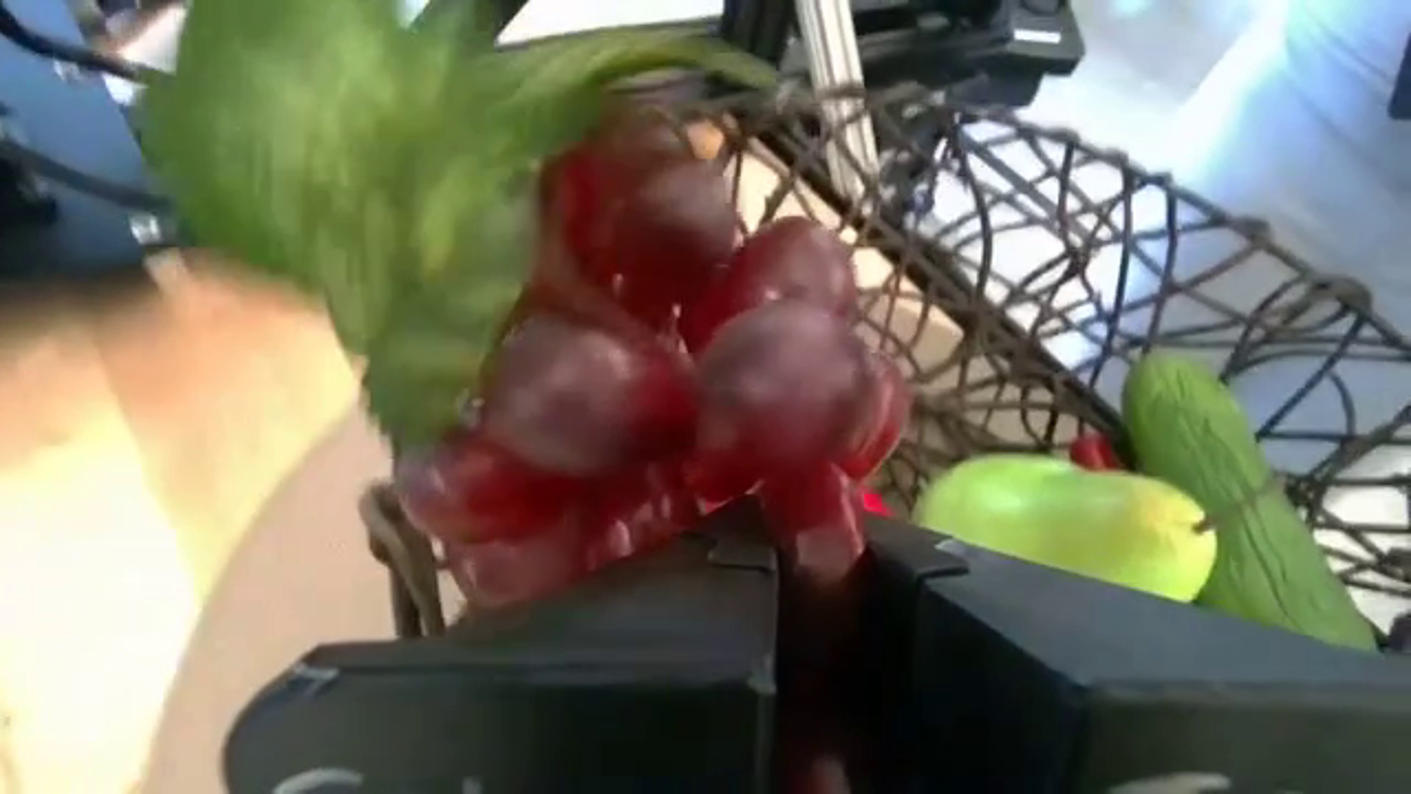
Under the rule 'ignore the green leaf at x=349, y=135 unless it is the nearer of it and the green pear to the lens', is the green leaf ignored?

no

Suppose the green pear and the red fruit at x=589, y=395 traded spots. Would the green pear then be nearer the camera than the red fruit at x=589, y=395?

yes

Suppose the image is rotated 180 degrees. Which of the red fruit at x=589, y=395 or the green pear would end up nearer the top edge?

the green pear

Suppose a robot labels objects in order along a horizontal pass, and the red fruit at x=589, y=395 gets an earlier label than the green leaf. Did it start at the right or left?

right

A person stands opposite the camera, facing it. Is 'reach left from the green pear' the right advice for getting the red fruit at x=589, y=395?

no

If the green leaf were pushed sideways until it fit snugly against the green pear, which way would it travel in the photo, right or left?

right

